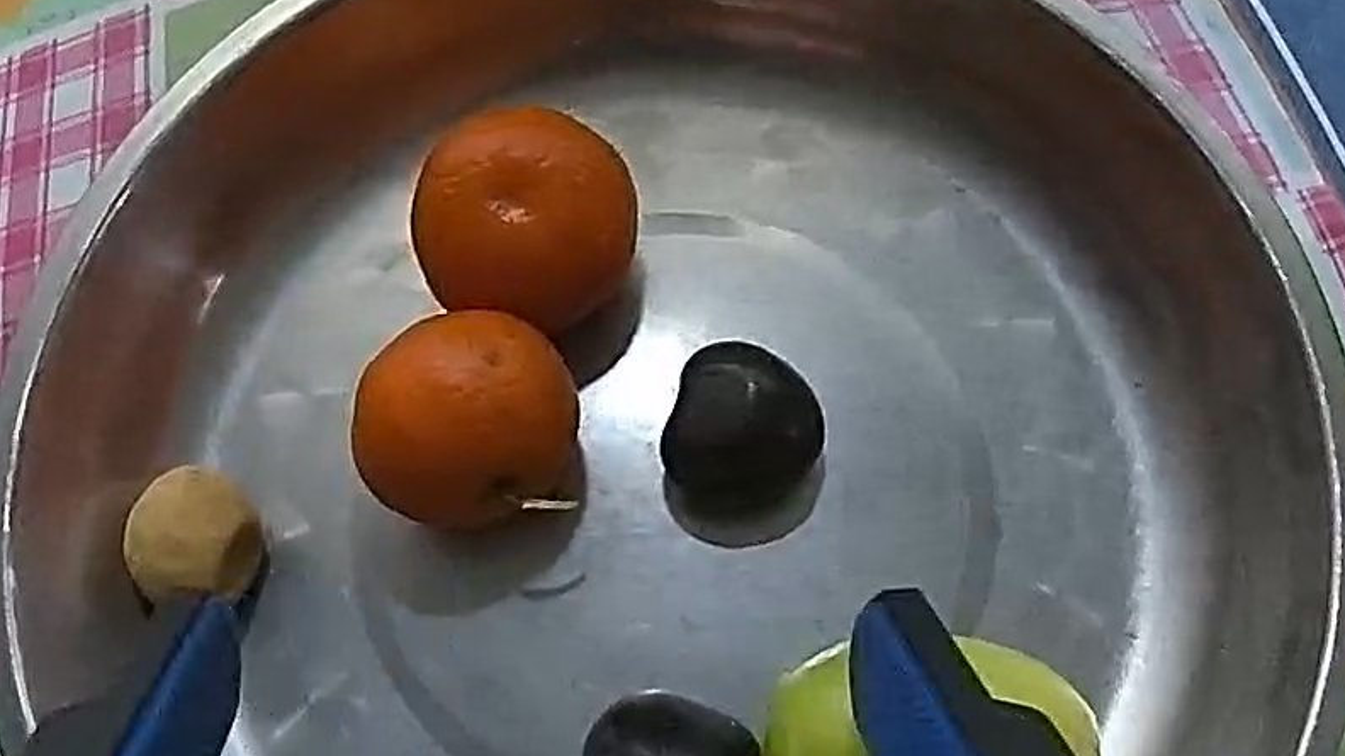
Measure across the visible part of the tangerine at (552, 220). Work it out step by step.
Real size ≈ 3.9 cm
Endpoints: (415, 187), (636, 241)
Size in the image = sqrt((636 - 415)^2 + (241 - 187)^2) = 228 px
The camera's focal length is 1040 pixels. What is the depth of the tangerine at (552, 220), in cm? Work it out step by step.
Distance = focal length * real size / size in the image = 1040 * 3.9 / 228 = 17.8 cm
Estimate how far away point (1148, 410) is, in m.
0.17
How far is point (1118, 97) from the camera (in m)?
0.17
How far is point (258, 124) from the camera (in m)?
0.20
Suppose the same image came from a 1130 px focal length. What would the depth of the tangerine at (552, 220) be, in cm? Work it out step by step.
Distance = focal length * real size / size in the image = 1130 * 3.9 / 228 = 19.3 cm
